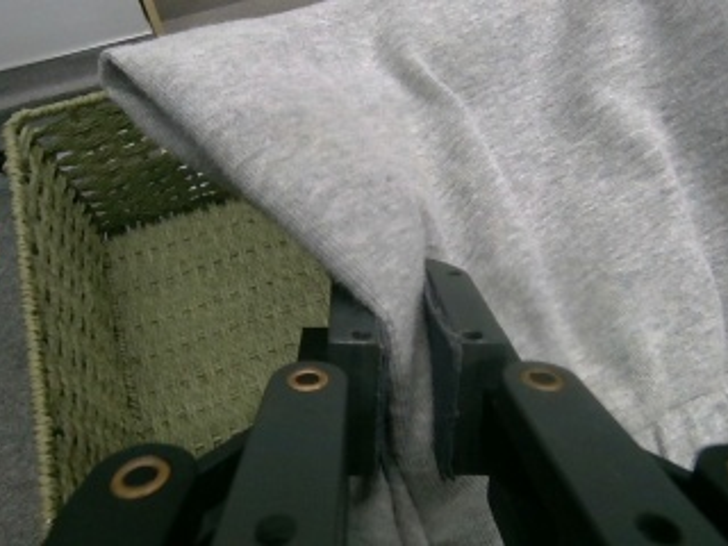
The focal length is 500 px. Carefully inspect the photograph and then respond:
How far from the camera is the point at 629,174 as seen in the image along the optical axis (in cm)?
12.5

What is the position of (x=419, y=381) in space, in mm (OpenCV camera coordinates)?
(9, 17, 80)

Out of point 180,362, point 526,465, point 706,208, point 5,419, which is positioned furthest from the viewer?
point 5,419

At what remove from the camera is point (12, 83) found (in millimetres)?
1237

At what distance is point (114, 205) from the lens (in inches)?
13.91

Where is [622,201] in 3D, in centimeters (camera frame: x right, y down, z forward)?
(6.3, -1.8, 12.3)

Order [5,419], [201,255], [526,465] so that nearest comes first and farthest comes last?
[526,465] < [201,255] < [5,419]

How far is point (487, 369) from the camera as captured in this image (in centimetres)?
7.1

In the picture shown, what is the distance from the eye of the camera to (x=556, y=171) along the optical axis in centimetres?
12.0

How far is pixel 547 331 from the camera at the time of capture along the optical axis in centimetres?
10.9

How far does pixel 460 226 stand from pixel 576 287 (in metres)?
0.034

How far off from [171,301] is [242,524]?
323 millimetres

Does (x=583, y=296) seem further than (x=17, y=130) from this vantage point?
No

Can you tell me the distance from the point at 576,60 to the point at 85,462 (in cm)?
24.5

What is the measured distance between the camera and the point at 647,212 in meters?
0.124

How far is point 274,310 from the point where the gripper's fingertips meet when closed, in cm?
24.1

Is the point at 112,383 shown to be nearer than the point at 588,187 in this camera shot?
No

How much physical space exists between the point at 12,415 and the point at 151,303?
2.520 ft

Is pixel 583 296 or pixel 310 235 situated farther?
pixel 583 296

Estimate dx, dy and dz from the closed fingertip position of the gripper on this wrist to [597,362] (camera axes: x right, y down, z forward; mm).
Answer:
(48, 13, 2)

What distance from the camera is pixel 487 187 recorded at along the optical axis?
4.06 inches

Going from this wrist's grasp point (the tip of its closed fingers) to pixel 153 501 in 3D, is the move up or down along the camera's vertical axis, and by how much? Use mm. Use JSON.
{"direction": "down", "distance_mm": 18}

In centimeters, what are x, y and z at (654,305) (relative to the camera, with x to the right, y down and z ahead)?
(6.8, 0.8, 11.8)

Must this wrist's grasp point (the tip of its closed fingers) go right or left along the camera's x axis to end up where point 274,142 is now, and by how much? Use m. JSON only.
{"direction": "left", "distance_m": 0.020}

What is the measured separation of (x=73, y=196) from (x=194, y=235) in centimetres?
8.4

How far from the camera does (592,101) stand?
0.125 metres

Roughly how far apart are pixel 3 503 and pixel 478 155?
1.038 metres
